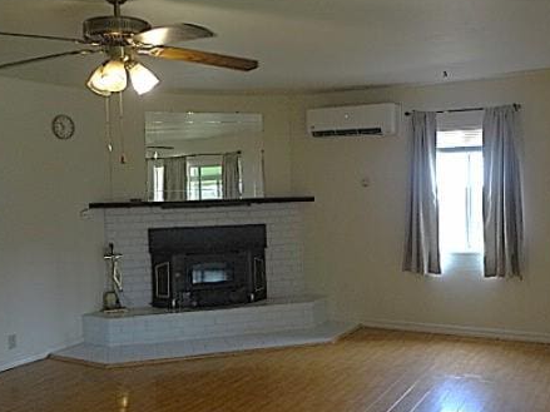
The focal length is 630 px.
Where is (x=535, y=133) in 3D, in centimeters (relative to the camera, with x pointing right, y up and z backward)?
(226, 63, -535)

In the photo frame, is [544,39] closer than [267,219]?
Yes

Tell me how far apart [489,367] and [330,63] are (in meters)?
2.64

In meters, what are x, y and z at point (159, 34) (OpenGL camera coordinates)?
(-0.53, 0.79, -2.96)

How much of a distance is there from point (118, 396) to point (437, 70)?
353 centimetres

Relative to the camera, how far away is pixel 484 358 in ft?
16.4

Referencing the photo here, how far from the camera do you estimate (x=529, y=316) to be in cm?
547

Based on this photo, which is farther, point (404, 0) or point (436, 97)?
point (436, 97)

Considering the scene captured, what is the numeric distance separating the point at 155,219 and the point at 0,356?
1816mm

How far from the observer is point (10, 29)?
3798 millimetres

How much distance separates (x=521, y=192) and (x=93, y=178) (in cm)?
391

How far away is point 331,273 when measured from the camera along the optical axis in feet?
21.3

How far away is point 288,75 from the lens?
541 centimetres

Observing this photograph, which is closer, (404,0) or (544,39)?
(404,0)

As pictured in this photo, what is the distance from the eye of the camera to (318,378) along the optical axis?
4.67 m

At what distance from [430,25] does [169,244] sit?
3507 mm

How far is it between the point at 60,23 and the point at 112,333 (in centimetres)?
301

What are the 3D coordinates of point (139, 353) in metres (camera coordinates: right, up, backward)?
(-1.13, -1.24, -5.44)

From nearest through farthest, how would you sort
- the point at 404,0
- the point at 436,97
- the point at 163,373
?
the point at 404,0 → the point at 163,373 → the point at 436,97

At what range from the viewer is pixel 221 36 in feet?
13.1

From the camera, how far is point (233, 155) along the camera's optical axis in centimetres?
652

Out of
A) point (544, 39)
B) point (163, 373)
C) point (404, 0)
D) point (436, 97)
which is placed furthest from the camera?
point (436, 97)

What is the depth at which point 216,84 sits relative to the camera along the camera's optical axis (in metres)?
5.87
